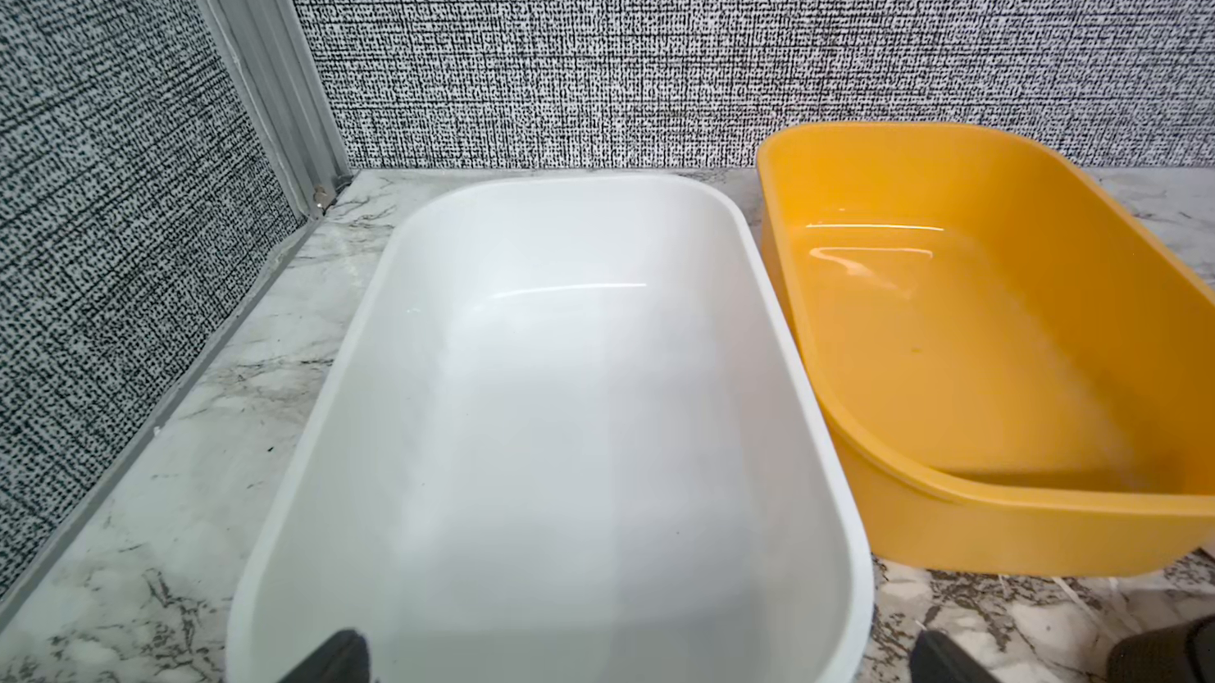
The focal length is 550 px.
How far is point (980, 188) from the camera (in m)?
0.318
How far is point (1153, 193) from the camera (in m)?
0.383
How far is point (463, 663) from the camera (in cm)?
18.3
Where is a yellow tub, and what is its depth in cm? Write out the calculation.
Position in the image: (1065, 412)
Edge pixels: (972, 126), (1138, 572)
Size in the image = √((1138 − 972)² + (572 − 126)²) = 476 px
True size ≈ 22.6 cm
Distance from the camera = focal length × true size / size in the image = 550 × 22.6 / 476 = 26.1 cm
